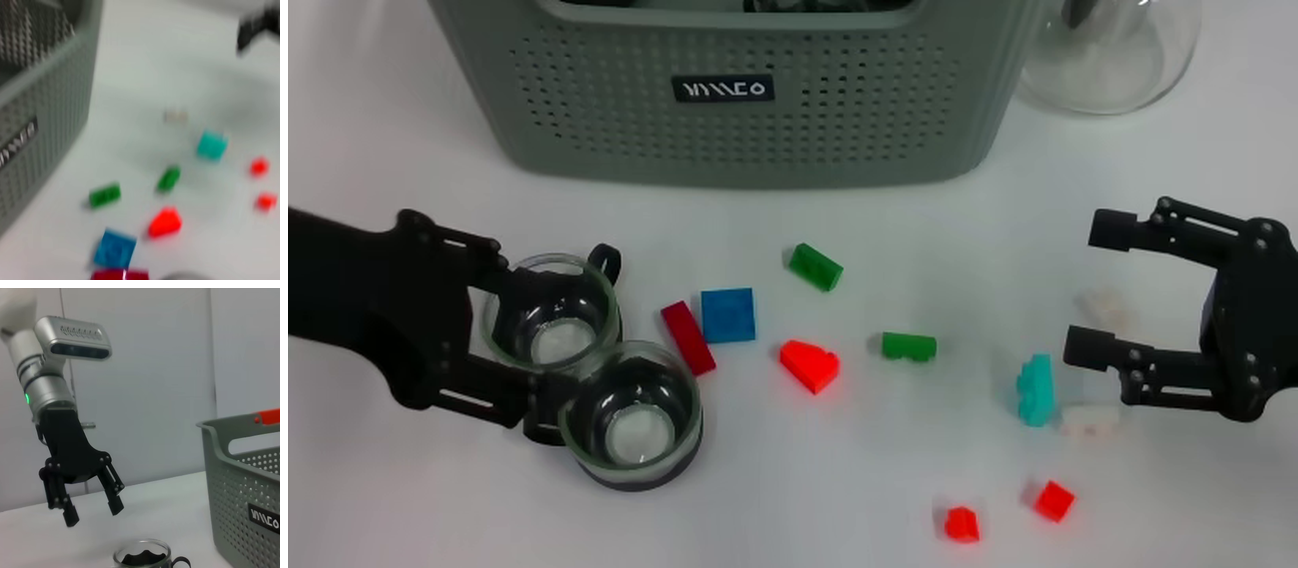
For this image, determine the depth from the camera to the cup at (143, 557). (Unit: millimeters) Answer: 498 millimetres
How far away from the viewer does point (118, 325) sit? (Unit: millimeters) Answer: 883 millimetres
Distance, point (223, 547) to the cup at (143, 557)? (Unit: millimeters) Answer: 118 millimetres
